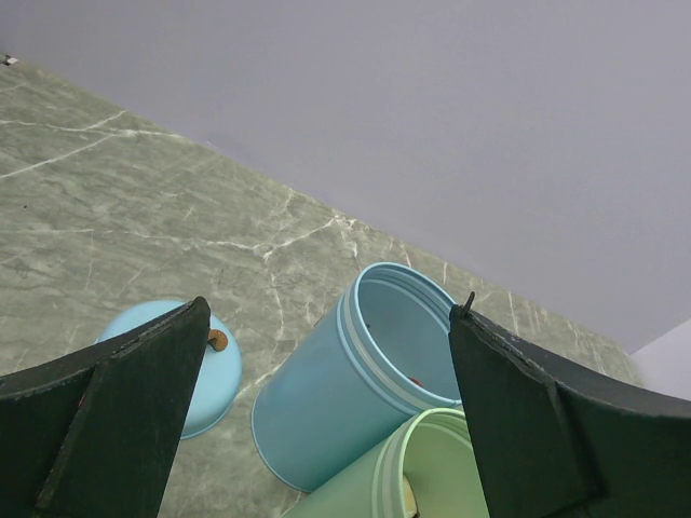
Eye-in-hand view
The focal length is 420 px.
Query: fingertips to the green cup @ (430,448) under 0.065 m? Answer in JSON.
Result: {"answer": false}
